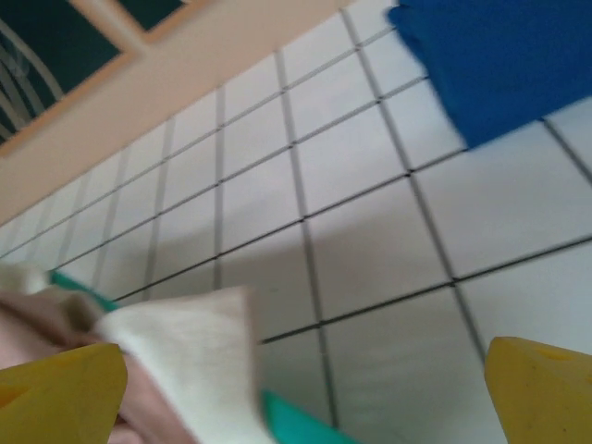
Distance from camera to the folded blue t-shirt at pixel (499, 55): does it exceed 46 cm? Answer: No.
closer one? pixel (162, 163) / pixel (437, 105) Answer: pixel (437, 105)
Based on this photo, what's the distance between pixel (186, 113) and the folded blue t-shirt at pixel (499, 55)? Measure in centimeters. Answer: 42.7
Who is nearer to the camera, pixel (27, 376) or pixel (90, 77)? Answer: pixel (27, 376)
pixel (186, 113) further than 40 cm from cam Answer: Yes.
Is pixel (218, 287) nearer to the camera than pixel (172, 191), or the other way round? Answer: pixel (218, 287)
